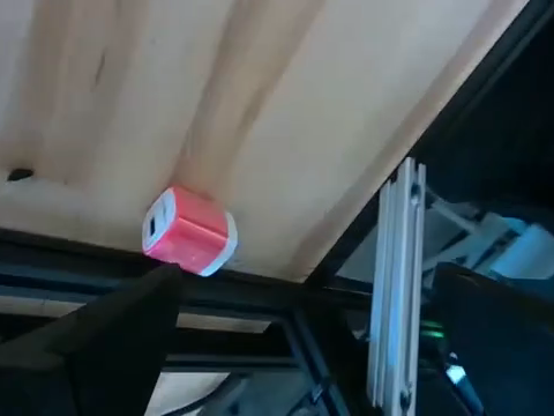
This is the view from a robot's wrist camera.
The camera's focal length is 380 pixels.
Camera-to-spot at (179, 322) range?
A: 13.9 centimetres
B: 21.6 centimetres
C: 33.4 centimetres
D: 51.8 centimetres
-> B
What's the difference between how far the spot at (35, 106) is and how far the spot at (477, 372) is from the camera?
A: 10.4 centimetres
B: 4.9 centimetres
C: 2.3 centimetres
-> B
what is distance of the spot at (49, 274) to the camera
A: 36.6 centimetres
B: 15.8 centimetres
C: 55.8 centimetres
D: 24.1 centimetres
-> B
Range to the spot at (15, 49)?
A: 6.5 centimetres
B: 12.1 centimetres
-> B
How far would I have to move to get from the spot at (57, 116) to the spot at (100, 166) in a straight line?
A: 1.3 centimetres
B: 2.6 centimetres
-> B
